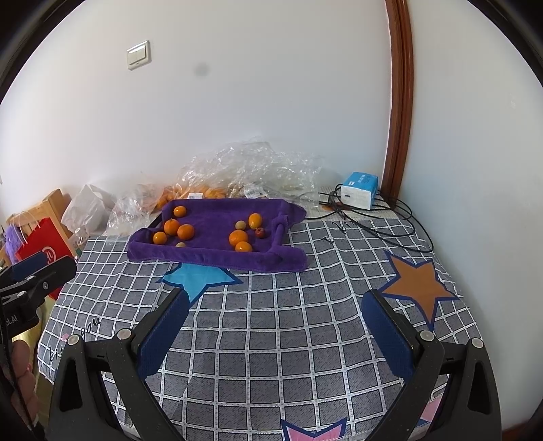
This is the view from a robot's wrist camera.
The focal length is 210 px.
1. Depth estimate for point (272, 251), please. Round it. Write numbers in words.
thirty-seven centimetres
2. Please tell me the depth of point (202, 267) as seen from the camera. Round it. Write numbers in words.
thirty-nine centimetres
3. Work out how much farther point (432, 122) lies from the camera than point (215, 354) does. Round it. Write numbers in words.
thirteen centimetres
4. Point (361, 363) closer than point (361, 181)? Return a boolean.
true
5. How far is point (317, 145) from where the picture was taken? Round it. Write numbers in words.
sixty centimetres
